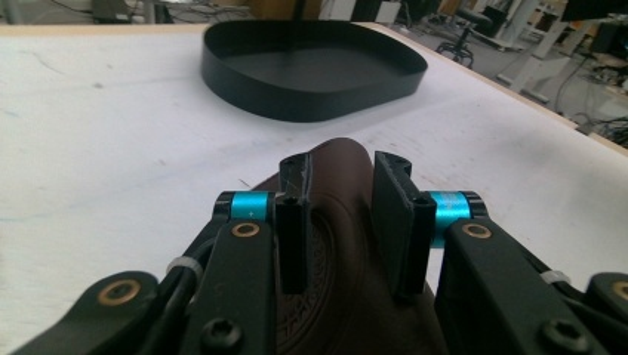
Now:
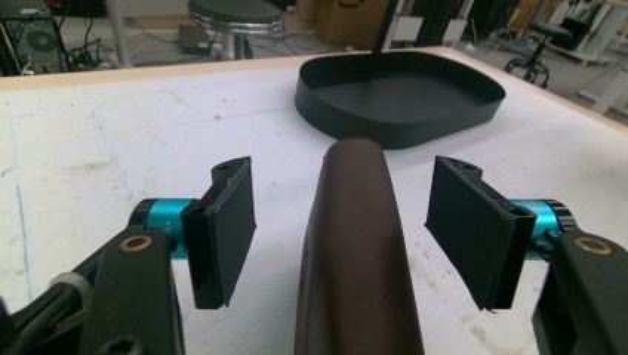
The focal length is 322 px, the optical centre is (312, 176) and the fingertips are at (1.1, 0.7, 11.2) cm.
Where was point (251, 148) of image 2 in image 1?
[138, 121]
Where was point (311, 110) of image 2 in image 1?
[219, 79]
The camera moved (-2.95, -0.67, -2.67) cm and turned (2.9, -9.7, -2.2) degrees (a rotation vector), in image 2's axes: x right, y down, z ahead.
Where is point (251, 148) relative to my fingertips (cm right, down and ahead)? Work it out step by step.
Same point in image 1: (138, 121)
Lens distortion: small
Corrected for the turn = (138, 121) rotated by (-2.9, 9.7, 2.2) degrees = (206, 136)
Shift in x = 206 - 251 = -45 px
Pixels from centre = 206 - 312 = -106 px
Depth = (focal length * move right - pixels from centre * move ahead) / shift = (322 * (-2.95) - (-106) * (-2.67)) / (-45) = (-949.9 - 283.02) / (-45) = -1232.92 / (-45) = 27.4 cm
Right of the camera = (x - centre x) * depth / focal length = (251 - 312) * 27.4 / 322 = -5.2 cm
Down from the camera = (y - centre y) * depth / focal length = (148 - 176) * 27.4 / 322 = -2.4 cm
From the fingertips = (right, down, depth) - fingertips = (-5.2, -2.4, 27.4) - (1.1, 0.7, 11.2) = (-6.3, -3.1, 16.2) cm
Between the fingers? no
